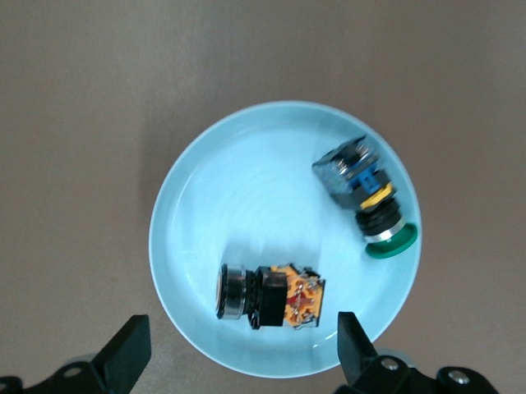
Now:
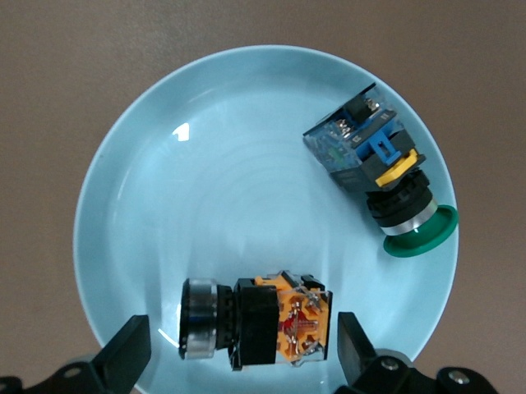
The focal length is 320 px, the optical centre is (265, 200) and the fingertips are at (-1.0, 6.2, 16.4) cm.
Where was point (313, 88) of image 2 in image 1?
[322, 130]
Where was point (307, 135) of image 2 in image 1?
[315, 165]
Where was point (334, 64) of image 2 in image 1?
[338, 117]
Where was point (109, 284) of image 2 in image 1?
[168, 264]
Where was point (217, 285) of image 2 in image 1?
[245, 270]
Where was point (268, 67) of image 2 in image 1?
[289, 115]
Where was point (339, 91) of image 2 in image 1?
[341, 134]
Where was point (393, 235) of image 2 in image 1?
[372, 243]
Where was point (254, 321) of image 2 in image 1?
[270, 296]
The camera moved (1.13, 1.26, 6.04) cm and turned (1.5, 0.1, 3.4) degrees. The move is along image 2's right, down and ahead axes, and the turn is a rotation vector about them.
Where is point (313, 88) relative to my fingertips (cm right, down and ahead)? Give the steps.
In image 1: (322, 130)
Lens distortion: small
With the camera's turn undone = (322, 130) rotated by (-1.5, -0.1, -3.4) degrees = (317, 136)
Shift in y = 136 - 88 = 48 px
Pixels from centre = 136 - 200 = -64 px
Depth = (focal length × move down - pixels from centre × move ahead) / shift = (320 × 1.26 - (-64) × 6.04) / 48 = (403.2 - (-386.56)) / 48 = 789.76 / 48 = 16.5 cm
Right of the camera = (x - centre x) × depth / focal length = (313 - 265) × 16.5 / 320 = 2.5 cm
Down from the camera = (y - centre y) × depth / focal length = (88 - 200) × 16.5 / 320 = -5.8 cm
From the fingertips = (right, down, depth) - fingertips = (2.5, -5.8, 16.5) - (-1.0, 6.2, 16.4) = (3.5, -12.0, 0.1) cm
Would closing now pinch that exact spot? no
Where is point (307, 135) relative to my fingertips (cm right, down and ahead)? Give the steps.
In image 1: (315, 165)
Lens distortion: small
With the camera's turn undone = (315, 165) rotated by (-1.5, -0.1, -3.4) degrees = (312, 171)
Shift in y = 171 - 135 = 36 px
Pixels from centre = 171 - 200 = -29 px
Depth = (focal length × move down - pixels from centre × move ahead) / shift = (320 × 1.26 - (-29) × 6.04) / 36 = (403.2 - (-175.16)) / 36 = 578.36 / 36 = 16.1 cm
Right of the camera = (x - centre x) × depth / focal length = (307 - 265) × 16.1 / 320 = 2.1 cm
Down from the camera = (y - centre y) × depth / focal length = (135 - 200) × 16.1 / 320 = -3.3 cm
From the fingertips = (right, down, depth) - fingertips = (2.1, -3.3, 16.1) - (-1.0, 6.2, 16.4) = (3.1, -9.5, -0.3) cm
Would closing now pinch that exact spot? no
